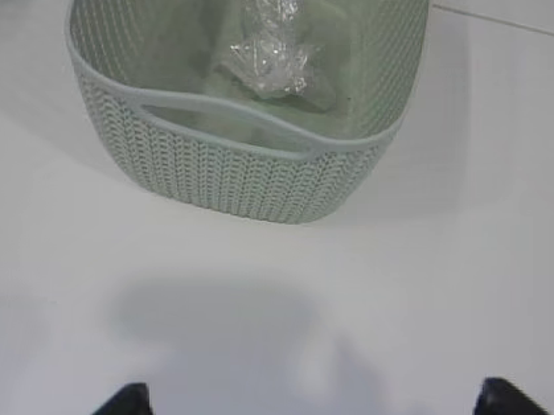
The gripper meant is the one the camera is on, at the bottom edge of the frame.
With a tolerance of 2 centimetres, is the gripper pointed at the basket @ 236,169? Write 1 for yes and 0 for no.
0
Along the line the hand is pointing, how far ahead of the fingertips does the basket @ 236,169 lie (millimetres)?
I'd say 181 millimetres.
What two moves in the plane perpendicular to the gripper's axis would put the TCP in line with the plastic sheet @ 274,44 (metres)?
It's 0.015 metres left and 0.036 metres up in the gripper's frame.
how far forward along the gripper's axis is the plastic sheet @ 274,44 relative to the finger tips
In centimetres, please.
Still 27.1 centimetres.
